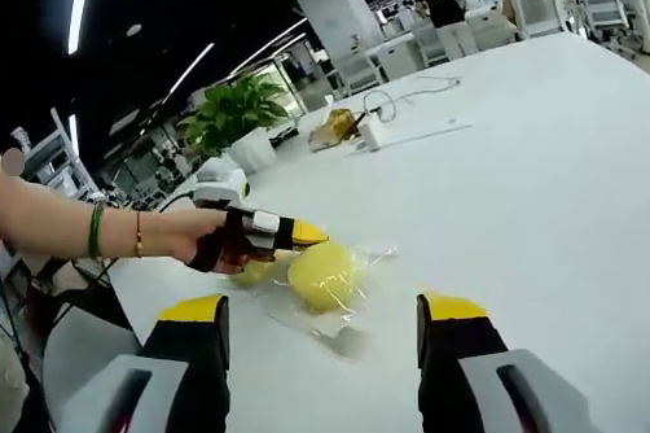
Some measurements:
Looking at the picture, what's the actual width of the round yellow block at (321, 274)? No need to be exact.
approx. 7 centimetres
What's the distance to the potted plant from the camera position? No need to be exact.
approx. 84 centimetres
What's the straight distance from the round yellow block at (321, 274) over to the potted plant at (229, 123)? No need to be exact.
approx. 69 centimetres
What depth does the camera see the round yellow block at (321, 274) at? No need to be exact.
approx. 27 centimetres
